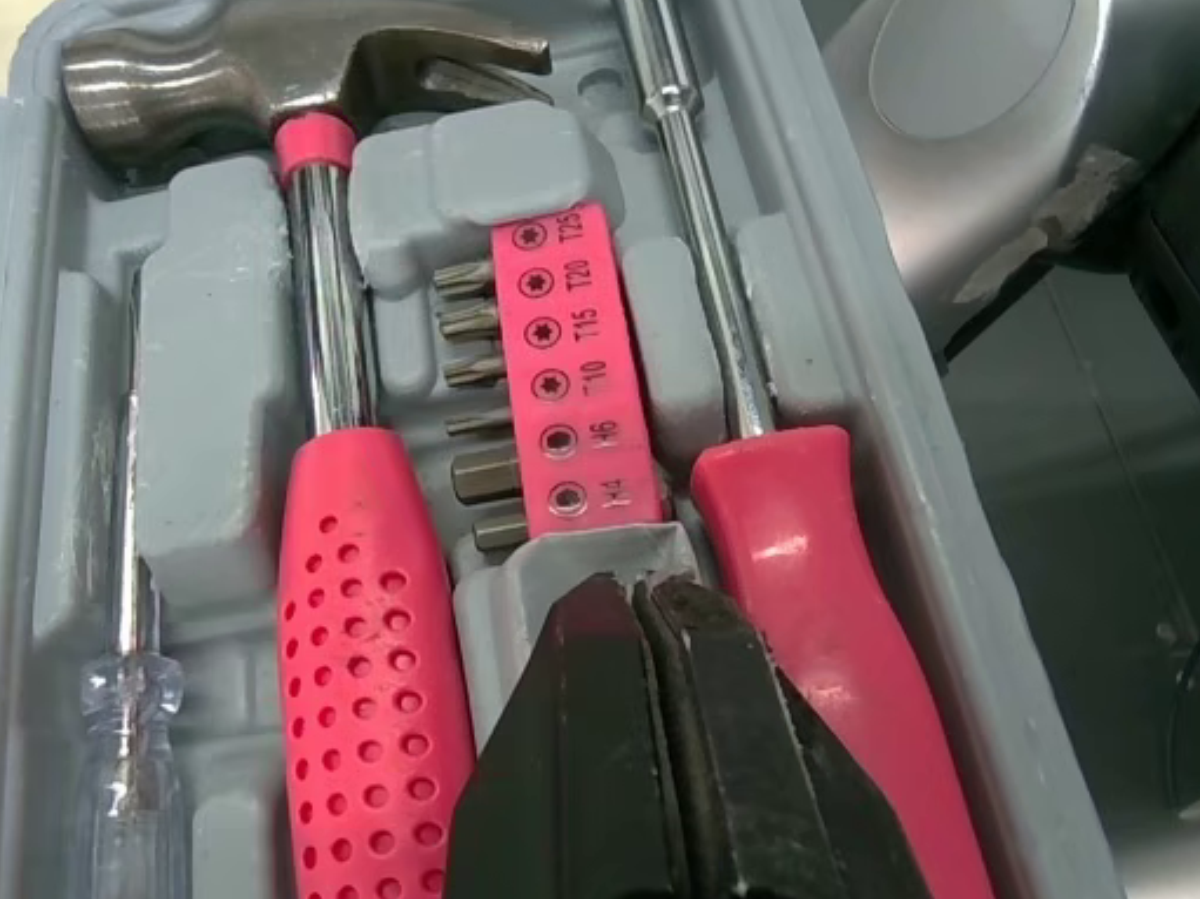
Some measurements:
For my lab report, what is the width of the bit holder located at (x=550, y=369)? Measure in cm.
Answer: 1.6 centimetres
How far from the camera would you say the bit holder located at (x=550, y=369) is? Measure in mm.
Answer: 117 millimetres
